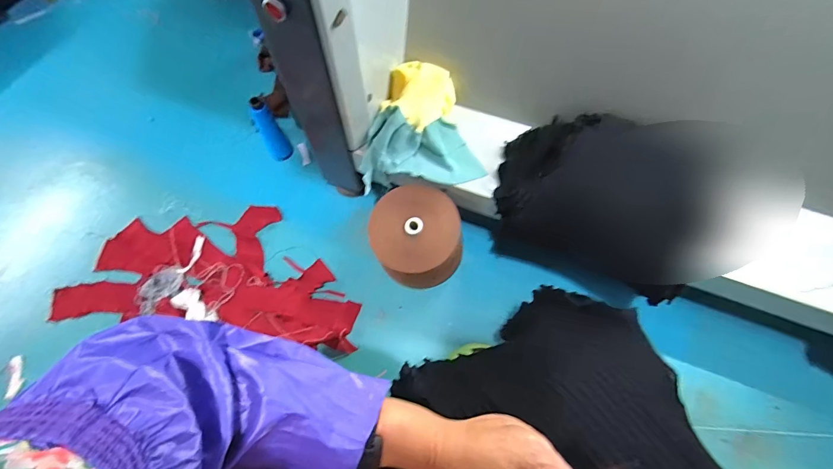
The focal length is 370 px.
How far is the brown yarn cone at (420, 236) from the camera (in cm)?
73.5
